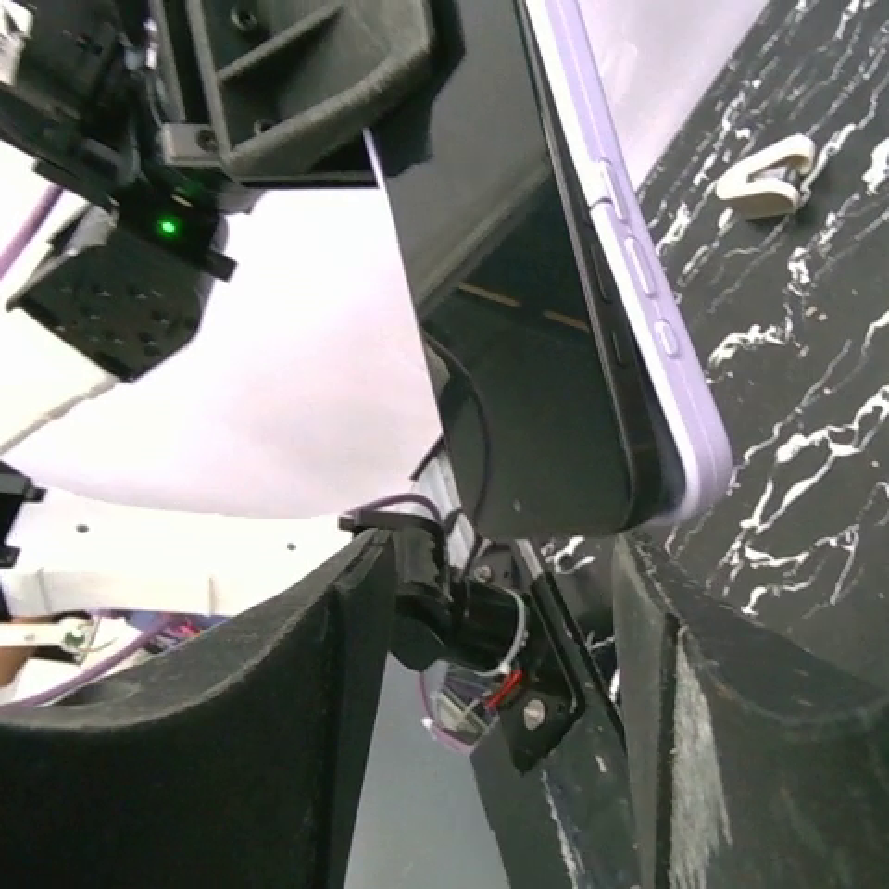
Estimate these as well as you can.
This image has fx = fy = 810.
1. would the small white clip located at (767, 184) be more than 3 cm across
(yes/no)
yes
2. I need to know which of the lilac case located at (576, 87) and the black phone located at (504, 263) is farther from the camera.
The black phone is more distant.
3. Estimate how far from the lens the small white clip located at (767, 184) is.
Maybe 535 mm.
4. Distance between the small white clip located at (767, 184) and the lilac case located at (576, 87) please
About 434 mm, straight-line.
